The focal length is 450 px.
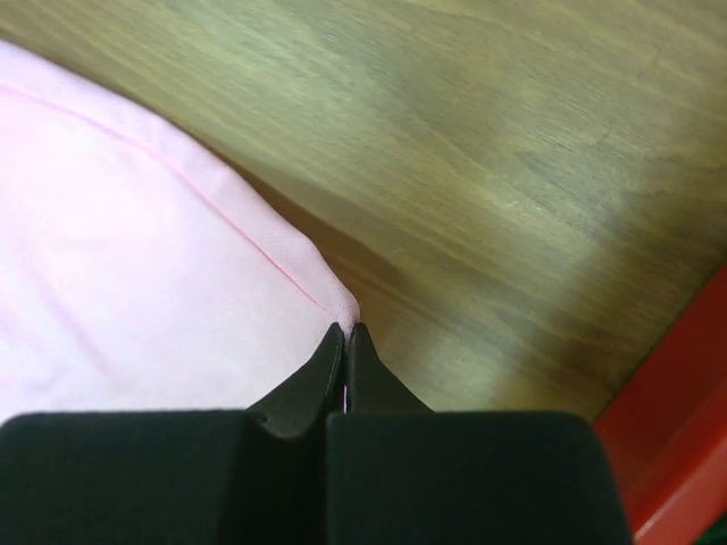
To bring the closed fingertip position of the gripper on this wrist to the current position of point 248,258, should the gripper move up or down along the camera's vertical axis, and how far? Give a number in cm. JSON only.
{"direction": "up", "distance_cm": 2.7}

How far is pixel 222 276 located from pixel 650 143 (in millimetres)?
181

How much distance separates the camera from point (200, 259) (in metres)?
0.20

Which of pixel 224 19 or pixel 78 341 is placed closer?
pixel 224 19

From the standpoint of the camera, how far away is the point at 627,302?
0.17 metres

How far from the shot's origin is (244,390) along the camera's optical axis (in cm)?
21.8

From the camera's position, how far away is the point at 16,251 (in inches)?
8.71

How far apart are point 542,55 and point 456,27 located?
0.03m

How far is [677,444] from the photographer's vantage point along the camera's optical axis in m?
0.12

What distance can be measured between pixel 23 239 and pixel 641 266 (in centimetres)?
28.1

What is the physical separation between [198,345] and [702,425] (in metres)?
0.20

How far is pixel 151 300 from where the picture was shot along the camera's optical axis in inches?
8.37

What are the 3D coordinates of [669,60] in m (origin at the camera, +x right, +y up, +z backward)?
(0.105, 0.074, -0.152)

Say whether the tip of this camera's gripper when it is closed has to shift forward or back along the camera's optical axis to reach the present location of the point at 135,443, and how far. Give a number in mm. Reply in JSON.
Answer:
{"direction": "back", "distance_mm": 116}

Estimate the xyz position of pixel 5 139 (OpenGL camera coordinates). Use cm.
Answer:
(-16.9, 6.3, -20.6)

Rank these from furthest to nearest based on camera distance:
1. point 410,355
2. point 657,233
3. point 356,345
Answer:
point 410,355 > point 657,233 > point 356,345

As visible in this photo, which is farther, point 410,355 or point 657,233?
point 410,355

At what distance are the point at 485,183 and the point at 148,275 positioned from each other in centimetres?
15.8

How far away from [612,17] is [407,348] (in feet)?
0.48

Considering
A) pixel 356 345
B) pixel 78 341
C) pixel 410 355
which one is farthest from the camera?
pixel 78 341

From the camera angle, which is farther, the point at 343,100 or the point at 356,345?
the point at 343,100

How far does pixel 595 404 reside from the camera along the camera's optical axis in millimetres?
188

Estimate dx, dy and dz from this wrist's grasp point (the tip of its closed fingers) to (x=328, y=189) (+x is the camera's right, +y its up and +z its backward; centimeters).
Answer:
(-1.0, 5.5, -3.7)

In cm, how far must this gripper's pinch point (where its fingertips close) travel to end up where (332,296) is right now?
4.7

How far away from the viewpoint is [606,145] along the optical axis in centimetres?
16.3

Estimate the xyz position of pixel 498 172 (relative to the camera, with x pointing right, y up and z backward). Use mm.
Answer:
(51, 40, -172)

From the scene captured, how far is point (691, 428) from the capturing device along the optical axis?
114 millimetres
